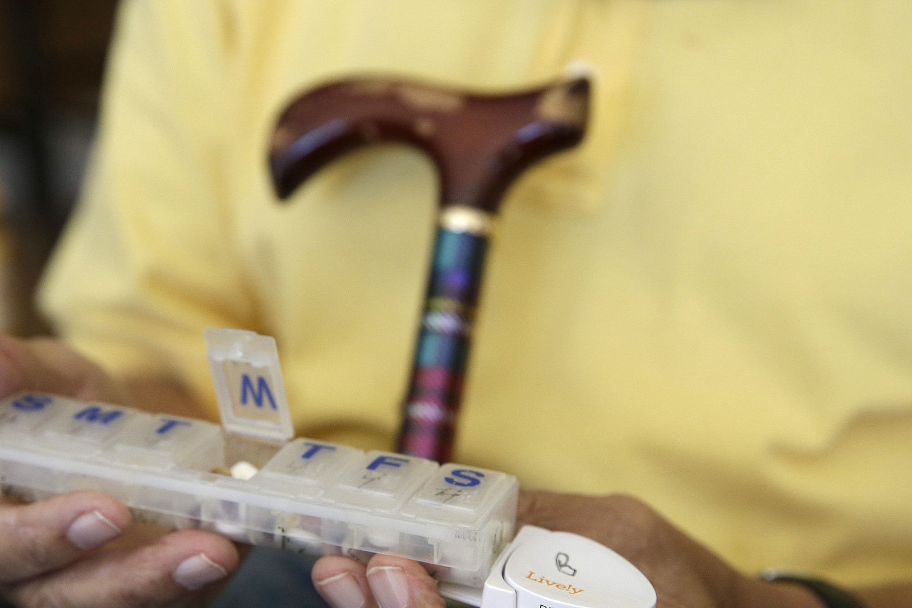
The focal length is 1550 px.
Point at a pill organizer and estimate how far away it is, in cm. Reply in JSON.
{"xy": [314, 497], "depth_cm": 41.2}
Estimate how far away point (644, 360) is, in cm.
53.1
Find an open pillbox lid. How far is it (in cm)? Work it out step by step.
Location: (248, 385)
Endpoints: (225, 328), (273, 441)
Apparent size = √((273 - 225)² + (441 - 328)²) = 123 px
Physical size ≈ 3.4 cm
Depth = focal length · physical size / apparent size = 1550 · 3.4 / 123 = 42.8 cm
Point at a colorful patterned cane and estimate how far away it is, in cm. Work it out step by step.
Location: (445, 334)
Endpoints: (423, 455), (468, 206)
Apparent size = √((468 - 423)² + (455 - 206)²) = 253 px
Physical size ≈ 8.3 cm
Depth = focal length · physical size / apparent size = 1550 · 8.3 / 253 = 50.8 cm
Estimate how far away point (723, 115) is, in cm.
51.4
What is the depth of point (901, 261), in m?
0.488
